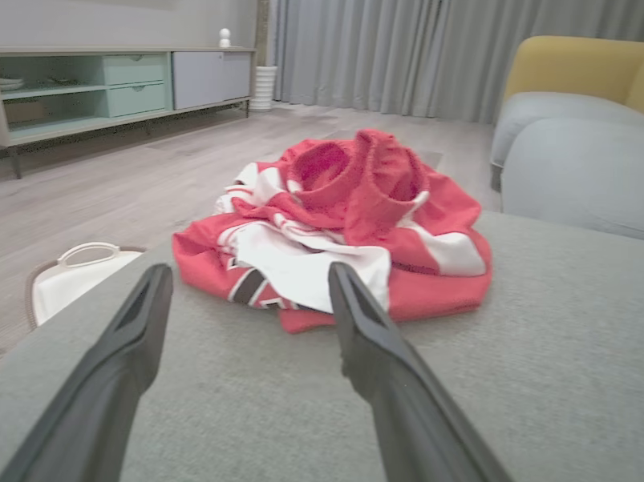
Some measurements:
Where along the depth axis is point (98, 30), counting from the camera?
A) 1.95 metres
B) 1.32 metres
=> A
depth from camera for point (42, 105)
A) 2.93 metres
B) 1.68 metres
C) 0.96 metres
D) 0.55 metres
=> B
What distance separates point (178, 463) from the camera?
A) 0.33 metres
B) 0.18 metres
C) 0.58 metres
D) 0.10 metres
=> B
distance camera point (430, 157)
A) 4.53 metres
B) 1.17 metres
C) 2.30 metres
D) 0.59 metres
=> C
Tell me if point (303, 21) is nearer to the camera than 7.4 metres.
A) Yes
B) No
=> A
